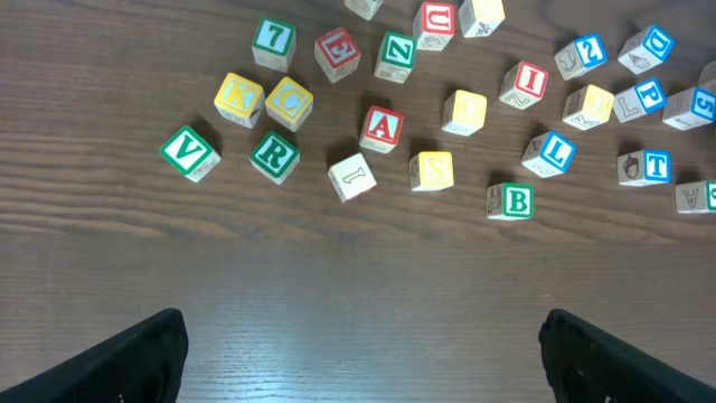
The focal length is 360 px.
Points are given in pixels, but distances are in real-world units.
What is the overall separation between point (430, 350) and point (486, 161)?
18.6 cm

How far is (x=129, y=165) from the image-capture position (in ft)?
0.991

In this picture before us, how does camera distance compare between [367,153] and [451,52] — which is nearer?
[367,153]

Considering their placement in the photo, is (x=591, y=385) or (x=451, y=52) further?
(x=451, y=52)

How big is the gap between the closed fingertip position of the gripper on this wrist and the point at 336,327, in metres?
0.234

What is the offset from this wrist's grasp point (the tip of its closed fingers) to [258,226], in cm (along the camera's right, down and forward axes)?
(-8.7, -1.3, 21.9)

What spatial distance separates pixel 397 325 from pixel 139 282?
22.0cm

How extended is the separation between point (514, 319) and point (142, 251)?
33.5 cm

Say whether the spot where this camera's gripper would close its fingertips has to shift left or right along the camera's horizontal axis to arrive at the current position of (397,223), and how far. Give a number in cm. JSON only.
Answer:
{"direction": "right", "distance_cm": 3.5}

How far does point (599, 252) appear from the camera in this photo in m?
0.365

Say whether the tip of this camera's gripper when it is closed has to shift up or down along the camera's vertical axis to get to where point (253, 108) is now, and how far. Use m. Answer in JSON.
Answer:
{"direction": "up", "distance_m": 0.110}

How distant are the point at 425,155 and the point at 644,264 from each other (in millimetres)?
267

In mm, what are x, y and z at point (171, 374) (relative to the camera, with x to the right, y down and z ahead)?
(-47, 43, 89)

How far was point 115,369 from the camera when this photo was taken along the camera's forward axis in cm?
6.9

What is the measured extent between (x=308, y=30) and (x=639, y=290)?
1.374ft

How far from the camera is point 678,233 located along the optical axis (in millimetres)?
383

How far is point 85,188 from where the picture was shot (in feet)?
0.967

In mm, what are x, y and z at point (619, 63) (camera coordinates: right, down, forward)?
(282, -152, 393)

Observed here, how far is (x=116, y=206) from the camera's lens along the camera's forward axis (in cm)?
29.7

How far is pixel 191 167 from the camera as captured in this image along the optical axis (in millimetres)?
281

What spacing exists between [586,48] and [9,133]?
1.696 feet

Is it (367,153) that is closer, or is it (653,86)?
(367,153)

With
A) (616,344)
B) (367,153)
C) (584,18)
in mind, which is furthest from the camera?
(584,18)

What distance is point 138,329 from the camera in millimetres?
79

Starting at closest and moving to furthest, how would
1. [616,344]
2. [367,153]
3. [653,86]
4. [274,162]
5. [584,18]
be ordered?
[616,344] < [274,162] < [367,153] < [653,86] < [584,18]

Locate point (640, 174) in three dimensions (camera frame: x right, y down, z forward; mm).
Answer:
(273, -27, 351)

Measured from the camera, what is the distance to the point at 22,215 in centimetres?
28.6
